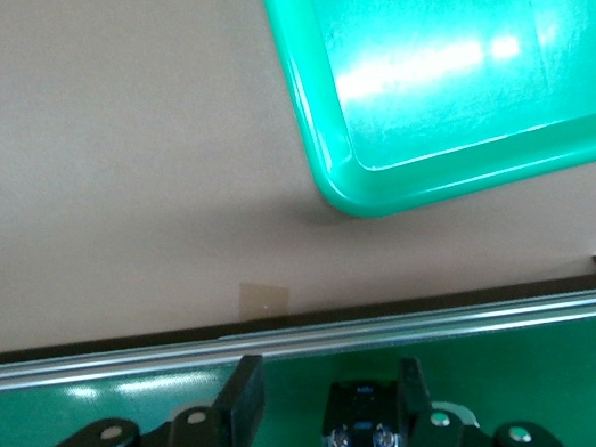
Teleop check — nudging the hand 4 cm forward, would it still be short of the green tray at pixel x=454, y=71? yes
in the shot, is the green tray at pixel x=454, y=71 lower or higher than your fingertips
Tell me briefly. In the shot, the green tray at pixel x=454, y=71 appears higher than the fingertips.
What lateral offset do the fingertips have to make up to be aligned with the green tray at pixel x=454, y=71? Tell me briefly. From here, 6.0 cm to the right.
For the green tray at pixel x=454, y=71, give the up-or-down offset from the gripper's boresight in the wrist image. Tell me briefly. Looks like 13.0 cm up.
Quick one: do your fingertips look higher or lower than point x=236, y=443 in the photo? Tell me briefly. In the photo, the fingertips appear higher than point x=236, y=443.
